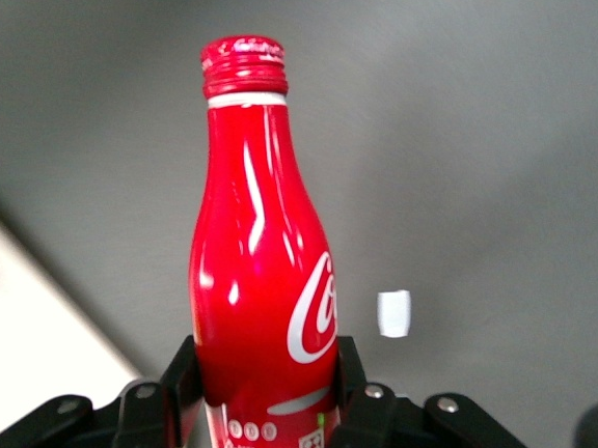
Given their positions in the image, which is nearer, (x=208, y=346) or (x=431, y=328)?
(x=208, y=346)

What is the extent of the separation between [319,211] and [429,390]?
133 millimetres

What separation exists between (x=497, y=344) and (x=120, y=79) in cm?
29.8

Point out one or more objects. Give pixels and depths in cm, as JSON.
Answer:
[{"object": "tray", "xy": [16, 312], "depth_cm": 28.0}, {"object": "bottle", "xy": [260, 301], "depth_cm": 11.1}]

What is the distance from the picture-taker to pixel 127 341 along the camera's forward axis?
0.904 ft

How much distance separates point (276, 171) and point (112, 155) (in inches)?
7.73

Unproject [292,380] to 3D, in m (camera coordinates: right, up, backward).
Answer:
(-0.002, -0.046, -0.118)

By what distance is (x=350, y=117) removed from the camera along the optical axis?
0.249 metres

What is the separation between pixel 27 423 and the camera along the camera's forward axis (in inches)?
3.71

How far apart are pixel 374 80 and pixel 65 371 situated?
0.946ft

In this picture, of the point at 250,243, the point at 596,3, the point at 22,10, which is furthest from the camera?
the point at 22,10

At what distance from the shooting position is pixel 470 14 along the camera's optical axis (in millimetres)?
237

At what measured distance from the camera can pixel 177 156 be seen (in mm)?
263

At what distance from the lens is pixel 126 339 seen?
0.275 meters

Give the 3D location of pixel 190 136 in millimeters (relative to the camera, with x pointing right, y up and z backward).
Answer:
(-72, 58, -261)

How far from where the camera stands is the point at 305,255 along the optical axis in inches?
4.57

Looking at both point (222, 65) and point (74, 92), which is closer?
point (222, 65)

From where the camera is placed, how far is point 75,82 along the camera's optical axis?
0.268 metres
